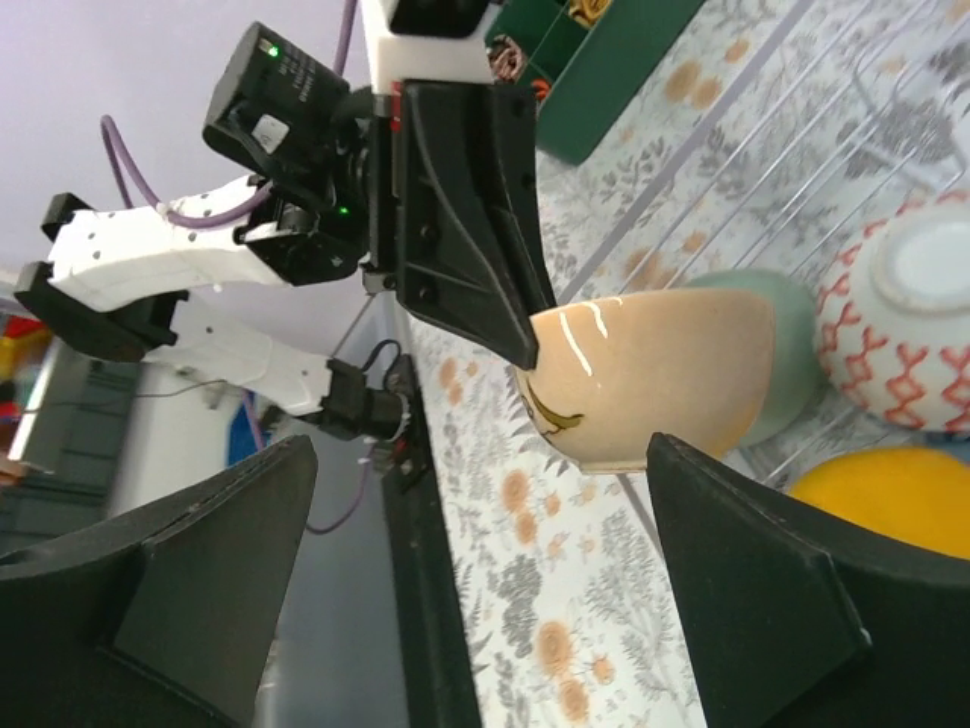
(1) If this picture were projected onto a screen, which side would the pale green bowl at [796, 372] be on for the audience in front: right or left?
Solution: right
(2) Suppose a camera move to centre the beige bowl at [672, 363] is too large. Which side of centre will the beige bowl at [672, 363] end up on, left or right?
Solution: left
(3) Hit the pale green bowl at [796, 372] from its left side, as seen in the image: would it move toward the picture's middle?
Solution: no
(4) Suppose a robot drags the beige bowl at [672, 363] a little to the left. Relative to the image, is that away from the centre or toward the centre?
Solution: toward the centre
